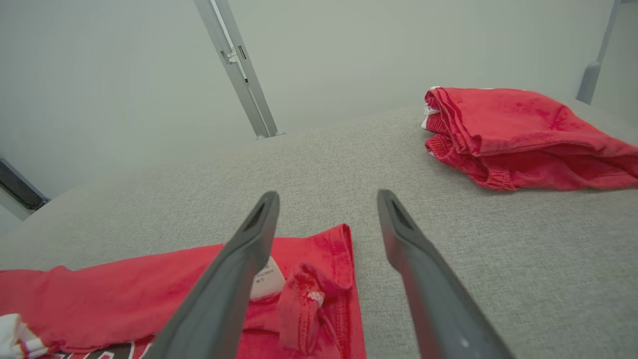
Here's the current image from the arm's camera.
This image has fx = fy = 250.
Input: Tell me the distance between the camera and the surface at (x=82, y=321). (in centimeters)
Output: 20
Input: the depth at the surface at (x=239, y=69) in centimeters?
Output: 71
Input: depth from camera for the surface at (x=158, y=117)
(in centimeters)
Output: 80
Input: Camera distance of the surface at (x=341, y=180) in centimeters?
Output: 29
Input: The surface at (x=158, y=117) is how far from the surface at (x=341, y=180) in centimeters?
Output: 78
